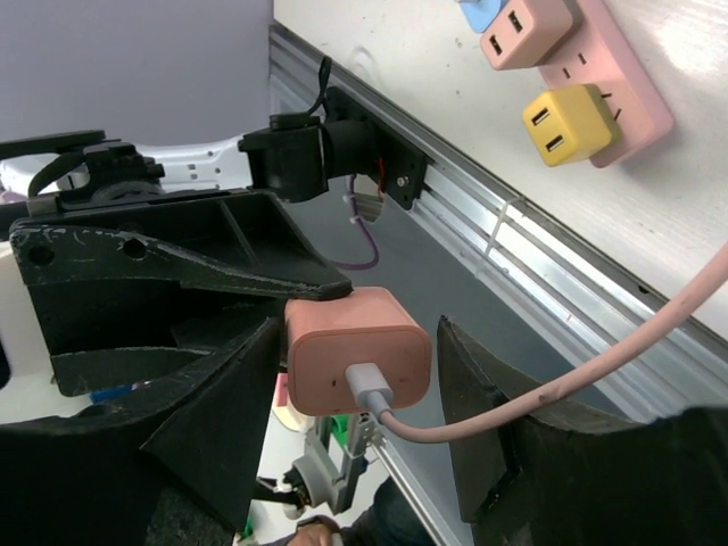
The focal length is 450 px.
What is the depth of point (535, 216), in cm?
37.4
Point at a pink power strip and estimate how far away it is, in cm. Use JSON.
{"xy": [597, 56], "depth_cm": 26.3}
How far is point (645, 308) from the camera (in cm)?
31.2
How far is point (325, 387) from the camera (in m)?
0.129
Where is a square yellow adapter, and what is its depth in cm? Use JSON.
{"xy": [570, 122], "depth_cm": 24.8}
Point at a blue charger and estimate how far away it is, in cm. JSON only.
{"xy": [484, 17], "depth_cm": 27.3}
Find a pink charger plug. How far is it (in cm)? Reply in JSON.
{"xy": [365, 327], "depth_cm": 12.9}
